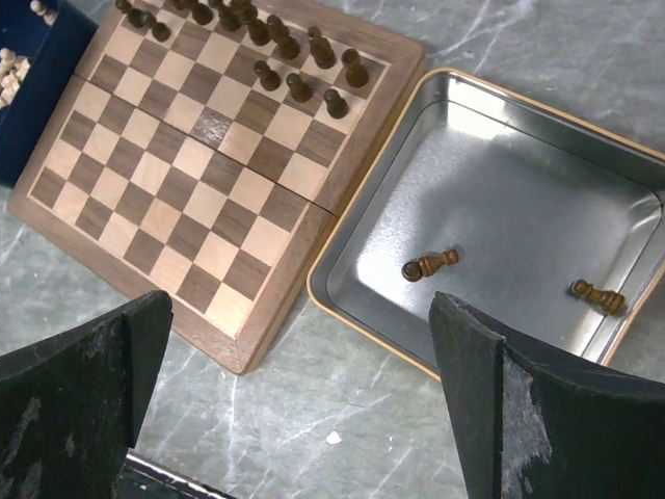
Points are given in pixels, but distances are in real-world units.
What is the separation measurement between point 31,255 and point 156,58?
0.227 m

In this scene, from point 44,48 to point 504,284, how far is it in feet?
1.407

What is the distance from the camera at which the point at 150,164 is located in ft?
1.247

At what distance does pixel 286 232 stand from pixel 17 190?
0.274m

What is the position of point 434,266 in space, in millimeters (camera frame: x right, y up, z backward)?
(73, -12, -325)

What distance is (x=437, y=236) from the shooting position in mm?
342

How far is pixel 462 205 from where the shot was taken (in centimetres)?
34.0

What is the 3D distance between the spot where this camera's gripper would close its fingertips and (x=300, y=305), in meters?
0.216

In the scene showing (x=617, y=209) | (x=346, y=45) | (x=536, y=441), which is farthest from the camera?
(x=346, y=45)

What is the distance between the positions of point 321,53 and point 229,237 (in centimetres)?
15.7

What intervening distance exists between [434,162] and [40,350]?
0.993ft

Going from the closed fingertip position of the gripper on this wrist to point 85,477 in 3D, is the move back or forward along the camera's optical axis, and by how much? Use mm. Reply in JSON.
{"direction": "back", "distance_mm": 55}

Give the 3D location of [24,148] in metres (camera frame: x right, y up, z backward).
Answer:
(-0.288, 0.094, -0.407)

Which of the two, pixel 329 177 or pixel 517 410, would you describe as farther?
pixel 329 177

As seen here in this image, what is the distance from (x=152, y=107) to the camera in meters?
0.386

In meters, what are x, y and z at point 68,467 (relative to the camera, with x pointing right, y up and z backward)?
(-0.053, -0.043, -0.087)

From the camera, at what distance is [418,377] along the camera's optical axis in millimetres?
337

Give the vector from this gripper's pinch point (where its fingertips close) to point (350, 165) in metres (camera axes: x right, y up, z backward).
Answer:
(0.024, 0.081, -0.191)

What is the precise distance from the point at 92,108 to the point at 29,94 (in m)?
0.054

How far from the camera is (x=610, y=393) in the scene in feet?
0.204

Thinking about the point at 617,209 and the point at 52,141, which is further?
the point at 52,141

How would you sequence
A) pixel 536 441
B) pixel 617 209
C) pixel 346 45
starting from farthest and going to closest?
pixel 346 45, pixel 617 209, pixel 536 441

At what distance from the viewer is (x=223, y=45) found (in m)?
0.377

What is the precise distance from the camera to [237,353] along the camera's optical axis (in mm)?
345

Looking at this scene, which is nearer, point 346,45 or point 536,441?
point 536,441

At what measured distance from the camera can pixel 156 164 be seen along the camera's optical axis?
0.379 m

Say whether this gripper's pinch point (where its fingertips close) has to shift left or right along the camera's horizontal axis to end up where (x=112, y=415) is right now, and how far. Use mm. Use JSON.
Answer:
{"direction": "left", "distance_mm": 42}
